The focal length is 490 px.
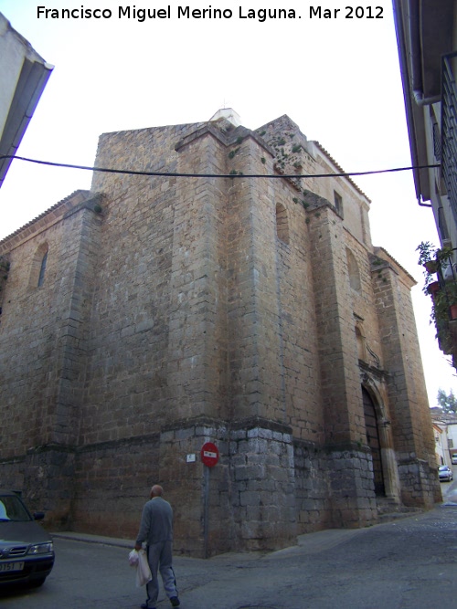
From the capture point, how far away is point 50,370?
40.7 feet

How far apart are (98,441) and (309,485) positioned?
4.84 metres

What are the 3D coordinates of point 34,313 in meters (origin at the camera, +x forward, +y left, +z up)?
(14.41, 5.67, -0.27)

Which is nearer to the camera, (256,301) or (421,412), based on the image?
(256,301)

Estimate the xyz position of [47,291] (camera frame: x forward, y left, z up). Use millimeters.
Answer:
(14344, 5271, 372)

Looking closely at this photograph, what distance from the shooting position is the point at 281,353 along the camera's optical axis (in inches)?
419

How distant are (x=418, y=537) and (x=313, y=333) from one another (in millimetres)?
5482

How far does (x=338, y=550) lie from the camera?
830cm

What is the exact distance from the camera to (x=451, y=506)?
15.4m

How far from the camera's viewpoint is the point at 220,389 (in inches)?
376

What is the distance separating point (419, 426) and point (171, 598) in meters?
13.1

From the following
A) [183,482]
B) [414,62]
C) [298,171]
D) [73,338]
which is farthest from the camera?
[298,171]

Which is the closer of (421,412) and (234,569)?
(234,569)

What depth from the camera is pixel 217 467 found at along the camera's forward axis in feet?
28.8

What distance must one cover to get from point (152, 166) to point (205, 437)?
8.23 metres

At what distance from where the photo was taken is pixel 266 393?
375 inches

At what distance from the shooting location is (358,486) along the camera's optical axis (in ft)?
36.8

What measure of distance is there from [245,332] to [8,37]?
20.8ft

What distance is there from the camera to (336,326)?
1291 cm

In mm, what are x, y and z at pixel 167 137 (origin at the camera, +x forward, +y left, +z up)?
(13883, 1709, 4704)

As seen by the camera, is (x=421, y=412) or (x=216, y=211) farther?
(x=421, y=412)

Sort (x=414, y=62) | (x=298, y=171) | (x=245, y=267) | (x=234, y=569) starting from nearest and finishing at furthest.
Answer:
(x=414, y=62) → (x=234, y=569) → (x=245, y=267) → (x=298, y=171)

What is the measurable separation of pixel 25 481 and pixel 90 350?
336 centimetres
